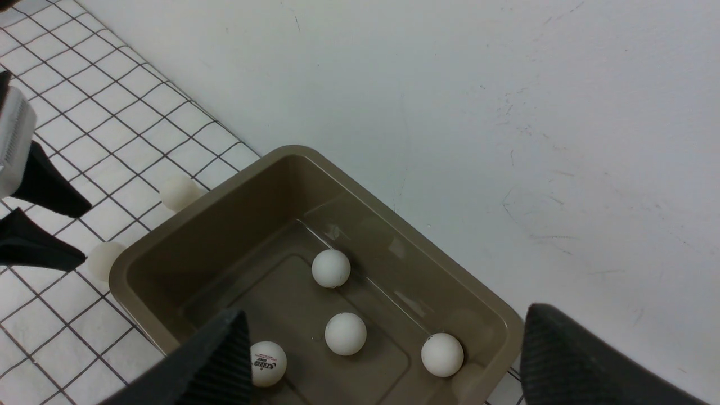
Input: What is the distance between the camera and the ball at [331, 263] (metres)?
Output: ~0.523 metres
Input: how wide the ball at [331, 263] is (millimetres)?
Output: ~40 millimetres
